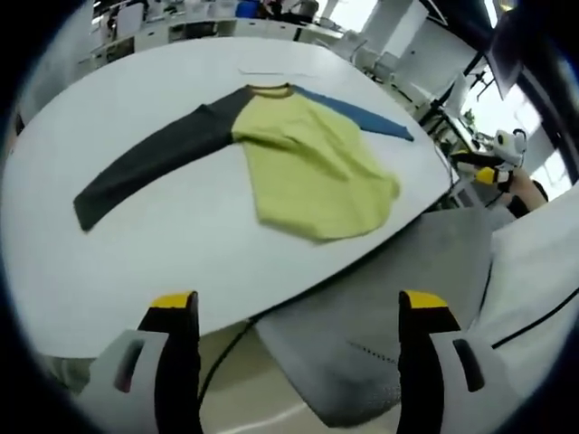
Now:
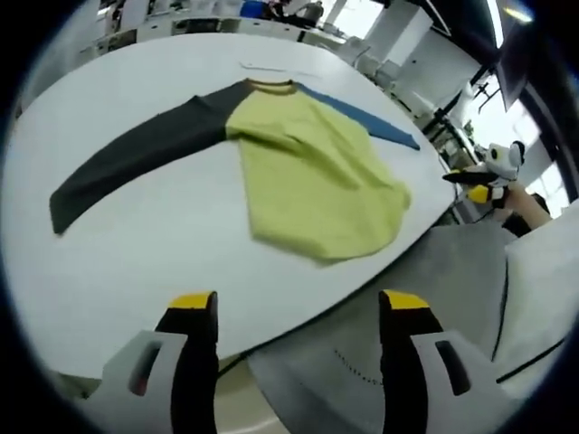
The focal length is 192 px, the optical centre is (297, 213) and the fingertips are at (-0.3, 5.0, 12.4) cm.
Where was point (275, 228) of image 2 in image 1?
[278, 215]
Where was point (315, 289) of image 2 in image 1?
[311, 265]
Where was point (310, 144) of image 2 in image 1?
[306, 143]
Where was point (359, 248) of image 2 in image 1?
[351, 230]
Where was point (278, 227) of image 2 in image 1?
[280, 215]
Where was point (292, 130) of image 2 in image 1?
[290, 132]
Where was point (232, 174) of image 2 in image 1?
[238, 173]
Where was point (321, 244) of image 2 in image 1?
[317, 227]
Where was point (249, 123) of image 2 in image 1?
[251, 127]
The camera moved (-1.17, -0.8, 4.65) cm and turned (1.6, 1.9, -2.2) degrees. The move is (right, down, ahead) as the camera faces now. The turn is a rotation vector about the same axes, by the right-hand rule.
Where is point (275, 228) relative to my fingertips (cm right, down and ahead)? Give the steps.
In image 1: (278, 215)
Lens distortion: small
Corrected for the turn = (278, 215) rotated by (-1.6, -1.9, 2.2) degrees = (271, 220)
Shift in y = 220 - 228 = -8 px, too small to triangulate
Depth ≈ 21.2 cm
Right of the camera = (x - centre x) * depth / focal length = (275 - 297) * 21.2 / 192 = -2.4 cm
Down from the camera = (y - centre y) * depth / focal length = (228 - 213) * 21.2 / 192 = 1.7 cm
From the fingertips = (right, down, depth) - fingertips = (-2.4, 1.7, 21.2) - (-0.3, 5.0, 12.4) = (-2.1, -3.3, 8.8) cm
If I closed now, would that point be between the fingertips? no
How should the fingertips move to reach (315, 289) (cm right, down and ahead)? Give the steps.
In image 1: (311, 265)
Lens distortion: too large to triangulate
Depth ≈ 20.1 cm
Right of the camera ≈ 2.0 cm
Down from the camera ≈ 8.5 cm
From the fingertips = (right, down, depth) - fingertips = (2.0, 8.5, 20.1) - (-0.3, 5.0, 12.4) = (2.3, 3.5, 7.7) cm
If I closed now, would that point be between the fingertips? no
